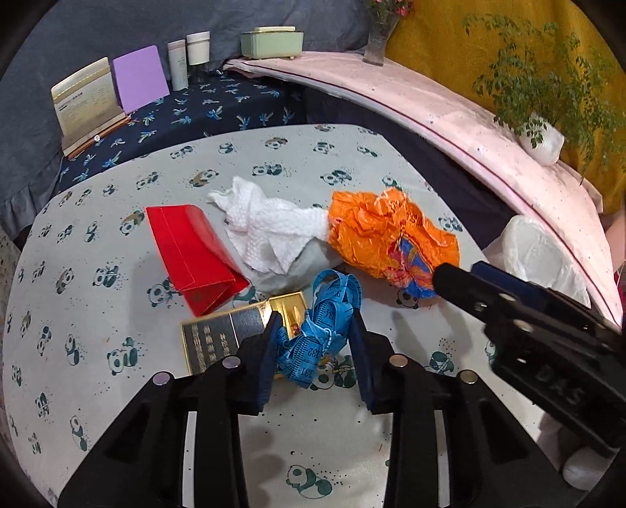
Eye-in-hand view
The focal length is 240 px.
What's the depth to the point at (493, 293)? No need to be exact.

about 9 centimeters

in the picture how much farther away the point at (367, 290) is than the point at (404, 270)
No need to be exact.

about 3 centimeters

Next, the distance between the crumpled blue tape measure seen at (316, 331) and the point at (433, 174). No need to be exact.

about 56 centimeters

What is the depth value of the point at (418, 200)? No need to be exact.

about 27 centimeters

